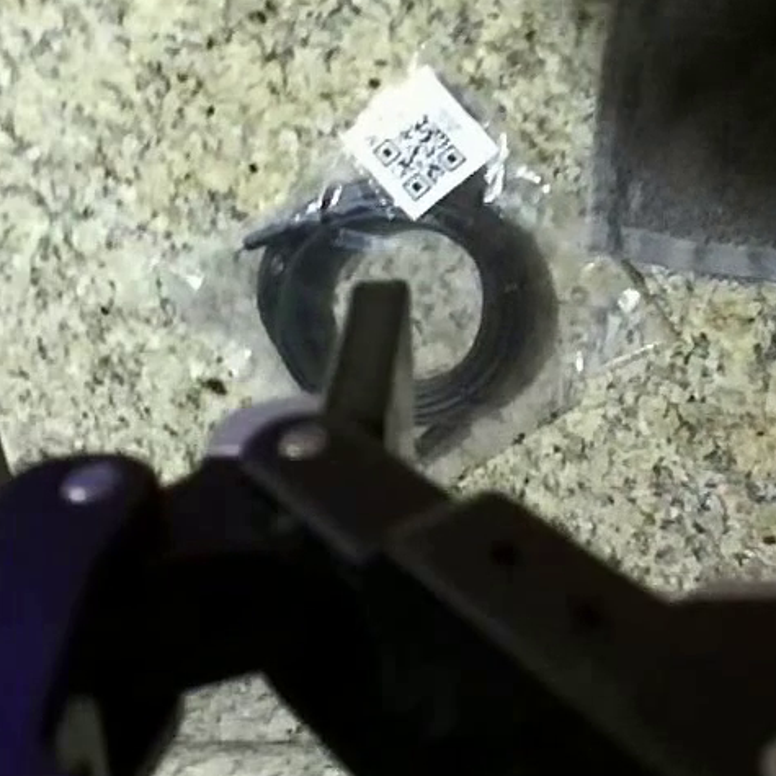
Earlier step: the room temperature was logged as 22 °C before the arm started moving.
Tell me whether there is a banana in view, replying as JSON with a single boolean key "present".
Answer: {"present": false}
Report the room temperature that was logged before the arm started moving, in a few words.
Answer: 22 °C
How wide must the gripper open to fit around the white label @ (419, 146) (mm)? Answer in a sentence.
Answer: I'd estimate 53 millimeters.
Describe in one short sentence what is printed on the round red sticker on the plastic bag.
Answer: The sticker is not round and red but a white, four-sided one, and it has a QR code printed on it.
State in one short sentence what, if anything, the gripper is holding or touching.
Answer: The gripper does not appear to be holding anything, though its tip is over the bagged black coil.
